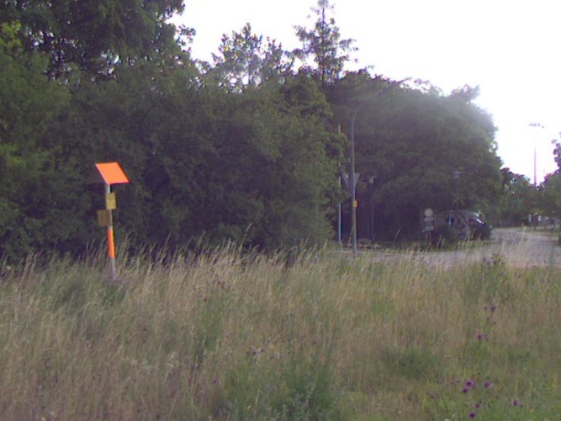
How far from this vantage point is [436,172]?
58.8 meters

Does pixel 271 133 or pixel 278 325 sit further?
pixel 271 133

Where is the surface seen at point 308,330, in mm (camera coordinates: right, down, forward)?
(270, 1205, 8809)

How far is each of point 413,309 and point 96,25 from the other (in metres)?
14.0

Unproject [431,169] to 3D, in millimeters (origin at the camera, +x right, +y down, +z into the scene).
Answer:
(10093, -2681, 58697)

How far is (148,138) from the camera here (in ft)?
51.0

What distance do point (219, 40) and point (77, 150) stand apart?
117 ft

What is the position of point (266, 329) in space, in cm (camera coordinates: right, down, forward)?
(-16, 112, 819)

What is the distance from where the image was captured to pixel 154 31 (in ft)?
78.0

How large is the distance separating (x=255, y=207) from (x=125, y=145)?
3.11 meters

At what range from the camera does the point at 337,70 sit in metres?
52.8

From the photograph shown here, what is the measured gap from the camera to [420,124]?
60990mm

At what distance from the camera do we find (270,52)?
50.9m

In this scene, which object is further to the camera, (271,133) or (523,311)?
(271,133)

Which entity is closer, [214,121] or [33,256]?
[33,256]

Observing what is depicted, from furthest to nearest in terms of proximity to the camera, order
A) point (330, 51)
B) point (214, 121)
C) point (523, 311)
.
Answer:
point (330, 51) > point (214, 121) > point (523, 311)

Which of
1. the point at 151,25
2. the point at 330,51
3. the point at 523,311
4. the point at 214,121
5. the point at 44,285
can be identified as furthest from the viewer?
the point at 330,51

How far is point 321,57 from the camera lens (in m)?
54.1

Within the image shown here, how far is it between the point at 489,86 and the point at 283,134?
67220 mm

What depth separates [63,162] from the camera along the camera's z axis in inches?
588

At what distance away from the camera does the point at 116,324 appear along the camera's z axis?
8.32 metres

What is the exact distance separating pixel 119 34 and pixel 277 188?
743 cm

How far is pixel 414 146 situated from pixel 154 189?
49.7 meters
